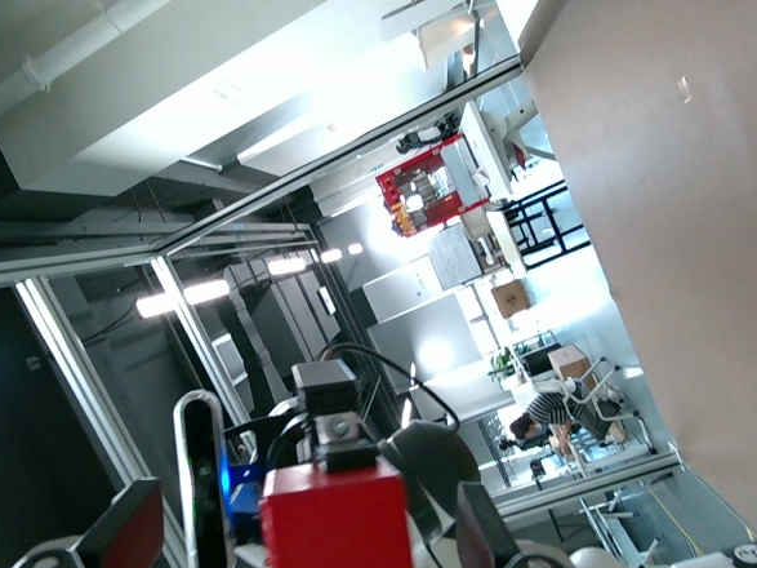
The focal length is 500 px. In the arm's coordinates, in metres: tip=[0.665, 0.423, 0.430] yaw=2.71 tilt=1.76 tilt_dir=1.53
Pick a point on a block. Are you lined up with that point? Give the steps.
Block: at (338, 542)
Where the gripper would land if it went straight down: right of the image
Gap right in the image: about 0.040 m, after correcting for the viewing angle (in raw pixels, the point is left of the landing spot)
Gap up in the image: about -0.009 m
Image right, in the arm's axes = (cos(yaw), sin(yaw)) = (cos(2.71), sin(2.71)) = (-0.908, 0.418)
Image up, in the arm's axes = (-sin(yaw), cos(yaw)) = (-0.418, -0.908)
Move = gap right * image right + gap up * image up = 0.040 * (-0.908, 0.418) + (-0.009) * (-0.418, -0.908) = (-0.033, 0.025) m
New position = tip + move = (0.665, 0.423) + (-0.033, 0.025) = (0.632, 0.448) m
Length of the move = sqrt((-0.033)^2 + 0.025^2) = 0.041 m
Lined up (within 0.02 m)? 0.041 >= 0.02, so no
